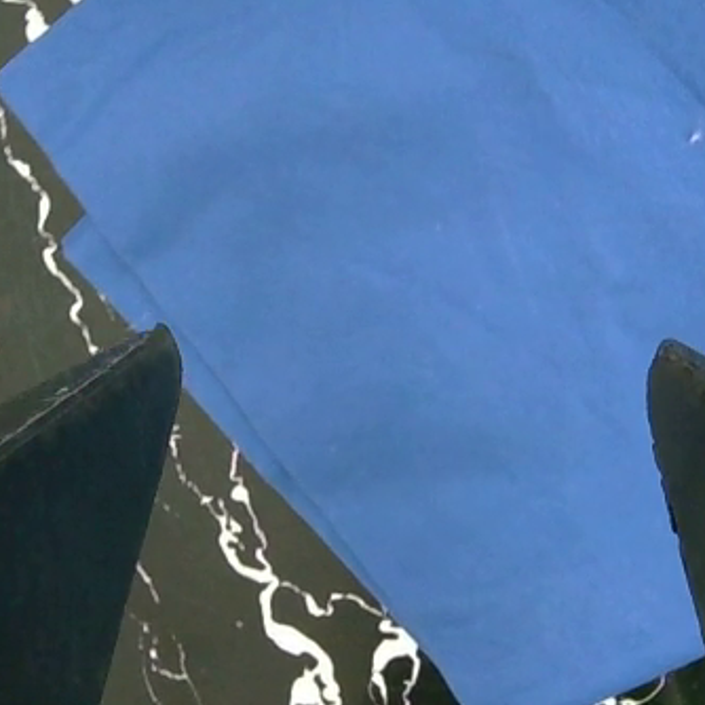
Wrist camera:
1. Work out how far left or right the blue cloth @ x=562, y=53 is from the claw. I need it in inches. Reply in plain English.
1.8 inches right or so.
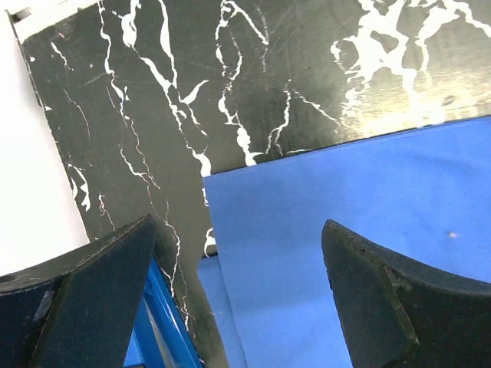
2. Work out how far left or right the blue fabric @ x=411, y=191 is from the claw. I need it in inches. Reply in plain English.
4.2 inches right or so.
